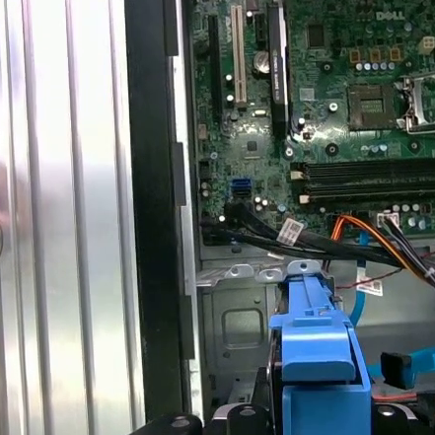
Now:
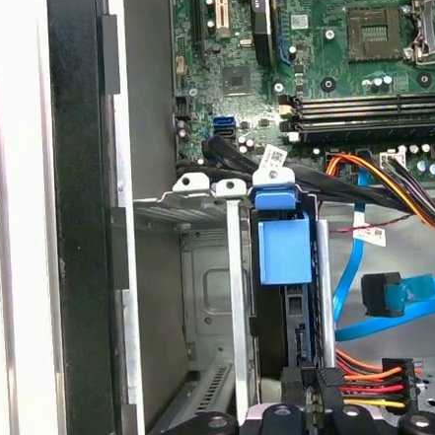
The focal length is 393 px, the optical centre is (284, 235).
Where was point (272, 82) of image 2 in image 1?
[283, 147]
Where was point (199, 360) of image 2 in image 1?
[219, 389]
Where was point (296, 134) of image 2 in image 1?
[306, 197]
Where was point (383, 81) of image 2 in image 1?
[379, 148]
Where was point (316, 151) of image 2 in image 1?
[322, 210]
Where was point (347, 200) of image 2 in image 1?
[351, 259]
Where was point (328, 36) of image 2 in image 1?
[332, 107]
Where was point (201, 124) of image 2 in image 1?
[221, 183]
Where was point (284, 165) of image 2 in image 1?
[300, 233]
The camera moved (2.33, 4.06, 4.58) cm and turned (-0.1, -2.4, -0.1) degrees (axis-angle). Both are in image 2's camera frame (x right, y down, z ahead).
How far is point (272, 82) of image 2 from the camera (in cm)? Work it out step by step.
Same point in image 1: (283, 147)
Lens distortion: small
Corrected for the turn = (283, 147) rotated by (0.1, 2.4, 0.1) degrees = (300, 146)
Shift in y = 146 − 82 = 64 px
Pixels from centre = 146 − 235 = -89 px
Depth = (focal length × move down − pixels from centre × move ahead) / shift = (393 × 4.06 − (-89) × 4.58) / 64 = (1595.58 − (-407.62)) / 64 = 2003.2 / 64 = 31.3 cm
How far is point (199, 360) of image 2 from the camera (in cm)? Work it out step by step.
Same point in image 1: (219, 389)
Lens distortion: small
Corrected for the turn = (219, 389) rotated by (0.1, 2.4, 0.1) degrees = (236, 387)
Shift in x = 236 − 199 = 37 px
Pixels from centre = 236 − 284 = -48 px
Depth = (focal length × move right − pixels from centre × move ahead) / shift = (393 × 2.33 − (-48) × 4.58) / 37 = (915.69 − (-219.84)) / 37 = 1135.53 / 37 = 30.7 cm
